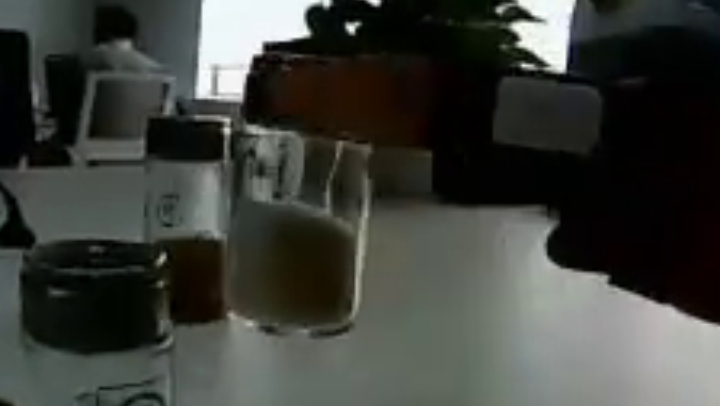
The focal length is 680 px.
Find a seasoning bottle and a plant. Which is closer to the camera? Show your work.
Seasoning bottle: pixel (187, 145), depth ≈ 37.7 cm
Plant: pixel (465, 20), depth ≈ 103.7 cm
Compare the depths: 37.7 < 103.7
Closer to the camera: seasoning bottle
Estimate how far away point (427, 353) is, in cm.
35.6
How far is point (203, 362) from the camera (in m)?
0.32
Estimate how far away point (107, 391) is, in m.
0.16
